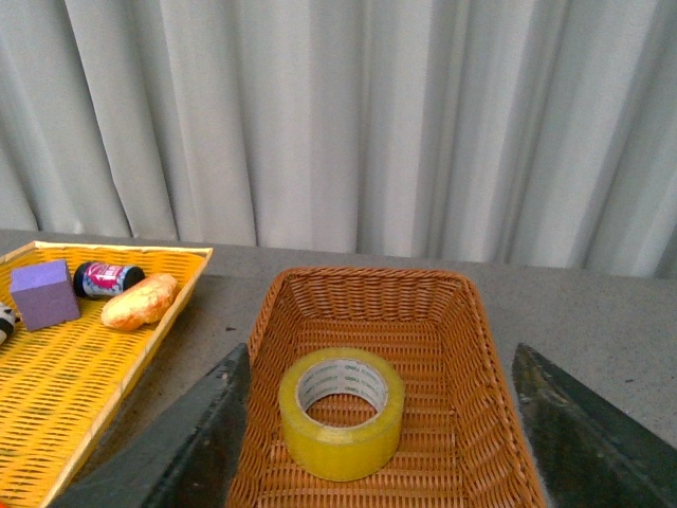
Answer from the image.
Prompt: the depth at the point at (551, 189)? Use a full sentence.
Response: Measured from the camera, the point at (551, 189) is 0.638 m away.

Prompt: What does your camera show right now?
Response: A roll of yellowish tape sits in a brown woven basket on a grey table, with a yellow tray holding a purple block and other items to the left and pale curtains behind.

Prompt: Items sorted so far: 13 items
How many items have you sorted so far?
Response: I have sorted 13 items so far.

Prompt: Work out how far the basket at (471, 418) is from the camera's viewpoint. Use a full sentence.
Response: The basket at (471, 418) appears at a camera distance of 0.380 m.

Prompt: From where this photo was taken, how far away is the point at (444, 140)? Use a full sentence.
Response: The point at (444, 140) has a depth from the camera of 0.639 m.

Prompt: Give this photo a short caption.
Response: Tape roll in a brown basket

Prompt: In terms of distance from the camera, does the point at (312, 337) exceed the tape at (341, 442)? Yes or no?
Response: Yes.

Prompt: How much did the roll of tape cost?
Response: Can't tell from the photo.

